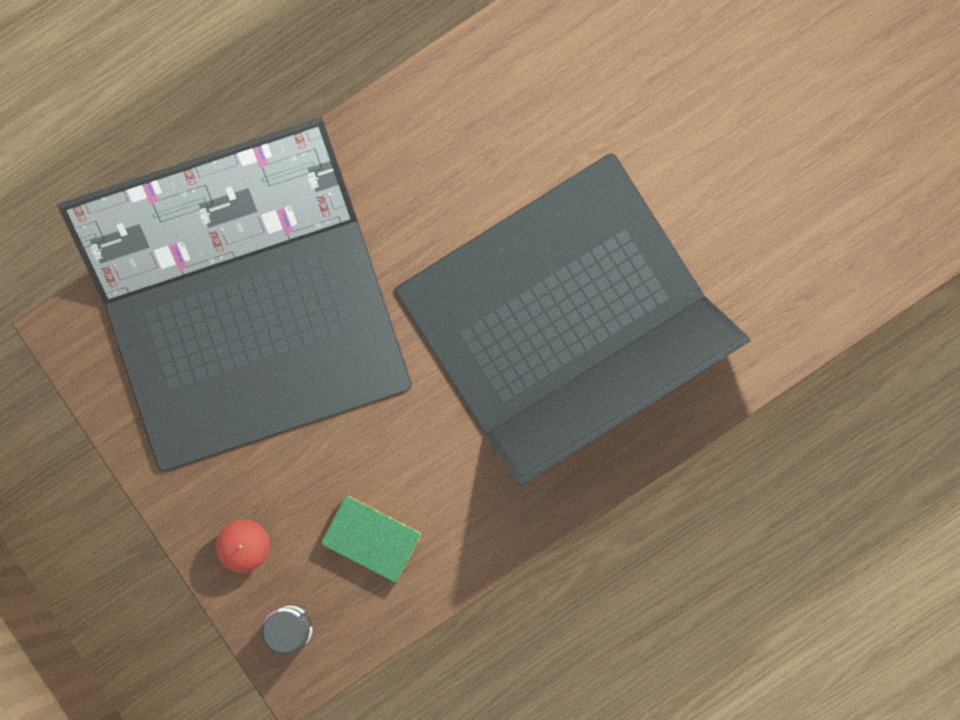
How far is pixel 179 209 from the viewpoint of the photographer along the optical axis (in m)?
4.110

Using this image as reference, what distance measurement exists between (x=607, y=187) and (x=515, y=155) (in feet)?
0.433

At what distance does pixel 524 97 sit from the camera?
424.9cm

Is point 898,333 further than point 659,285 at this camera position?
Yes

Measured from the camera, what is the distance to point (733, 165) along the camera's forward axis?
167.10 inches

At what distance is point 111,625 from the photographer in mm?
4928

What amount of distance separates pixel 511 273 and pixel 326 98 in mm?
848

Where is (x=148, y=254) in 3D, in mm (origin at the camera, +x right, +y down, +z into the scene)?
(-439, -140, 4165)

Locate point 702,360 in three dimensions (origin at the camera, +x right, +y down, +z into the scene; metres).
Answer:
(0.285, 0.001, 4.032)

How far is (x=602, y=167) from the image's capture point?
4.232m

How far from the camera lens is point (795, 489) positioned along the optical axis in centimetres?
493.7

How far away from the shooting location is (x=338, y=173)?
4.141 meters

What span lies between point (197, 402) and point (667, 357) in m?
0.636

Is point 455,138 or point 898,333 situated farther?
point 898,333

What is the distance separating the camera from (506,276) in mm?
4225

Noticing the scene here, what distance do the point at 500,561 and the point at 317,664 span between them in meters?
0.281
